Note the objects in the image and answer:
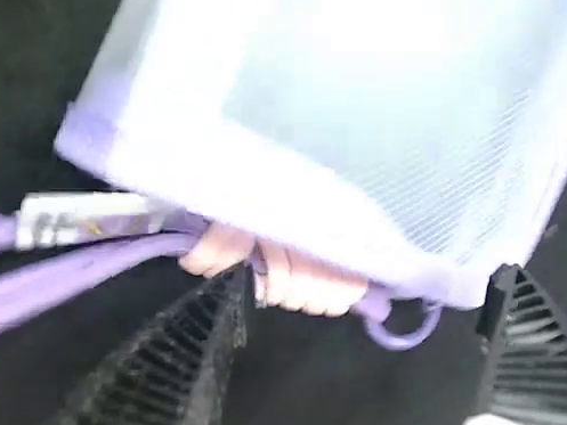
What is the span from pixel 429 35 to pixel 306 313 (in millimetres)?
106

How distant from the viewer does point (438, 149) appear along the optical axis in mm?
183

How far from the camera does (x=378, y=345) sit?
198mm

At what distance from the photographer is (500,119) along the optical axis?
0.186 metres

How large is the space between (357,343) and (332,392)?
21 mm

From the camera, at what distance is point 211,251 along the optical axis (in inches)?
6.15

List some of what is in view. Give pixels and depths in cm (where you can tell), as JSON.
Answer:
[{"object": "small purple ring", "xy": [397, 327]}, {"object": "pouch", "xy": [386, 79], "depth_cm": 17.1}]

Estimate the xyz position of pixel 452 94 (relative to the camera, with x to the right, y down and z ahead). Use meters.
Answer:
(0.060, -0.042, 0.181)

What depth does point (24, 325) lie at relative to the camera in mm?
153

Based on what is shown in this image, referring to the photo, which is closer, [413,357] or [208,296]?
[208,296]

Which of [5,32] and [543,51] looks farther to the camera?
[543,51]

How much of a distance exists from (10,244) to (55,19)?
0.062 metres

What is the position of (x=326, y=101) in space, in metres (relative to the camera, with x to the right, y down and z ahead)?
(0.014, -0.036, 0.166)

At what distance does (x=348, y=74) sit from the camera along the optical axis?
0.546 ft

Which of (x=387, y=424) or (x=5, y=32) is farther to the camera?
(x=387, y=424)

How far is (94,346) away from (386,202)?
0.106m

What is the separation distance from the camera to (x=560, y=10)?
18.6 centimetres

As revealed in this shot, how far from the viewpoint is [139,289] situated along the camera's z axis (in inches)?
6.37
